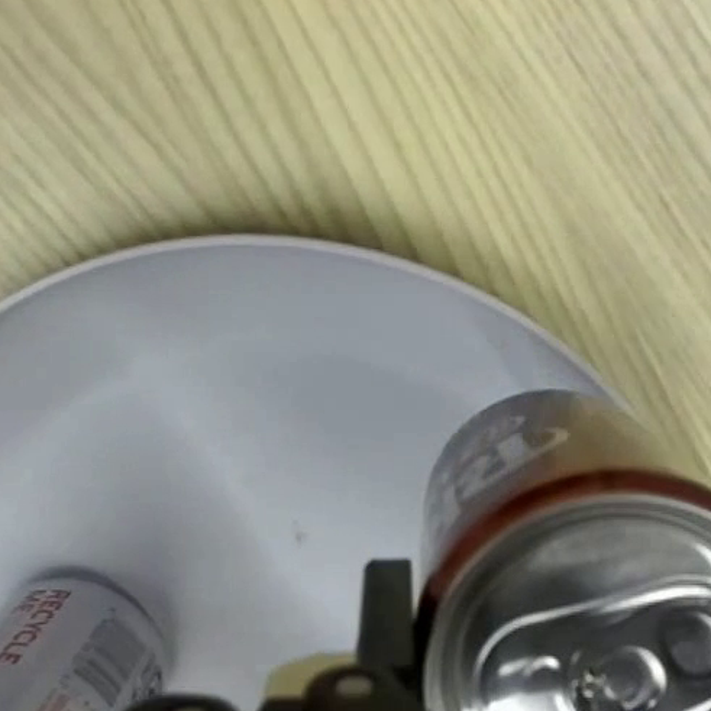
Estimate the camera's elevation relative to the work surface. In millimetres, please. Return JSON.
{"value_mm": 285}
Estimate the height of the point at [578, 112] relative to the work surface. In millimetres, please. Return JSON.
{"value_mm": 0}
